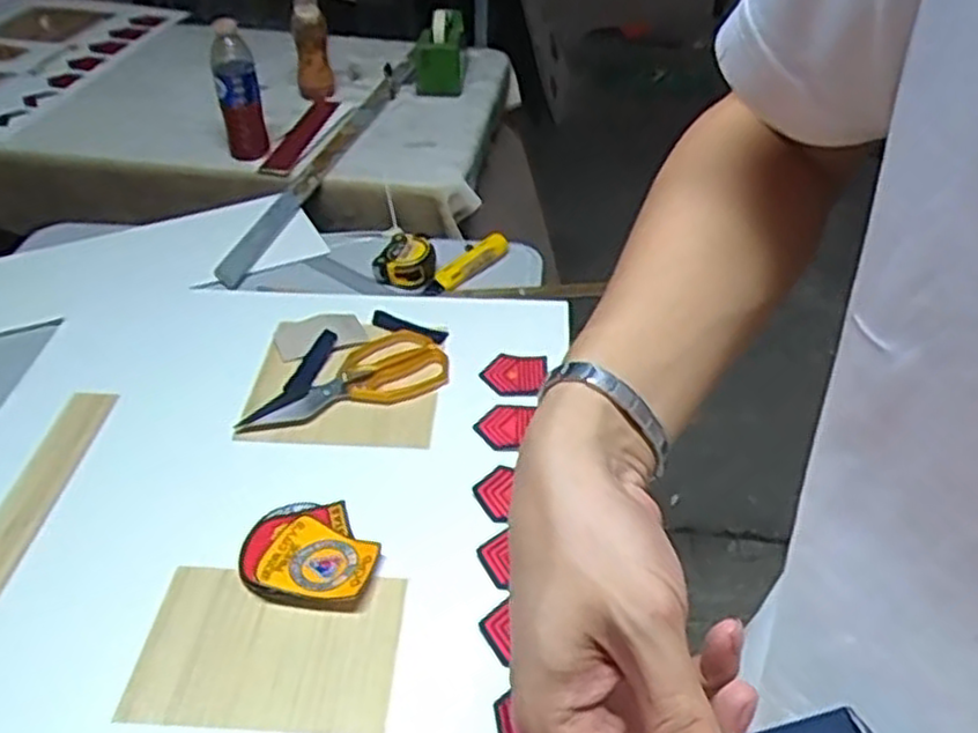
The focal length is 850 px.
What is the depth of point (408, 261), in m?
1.048
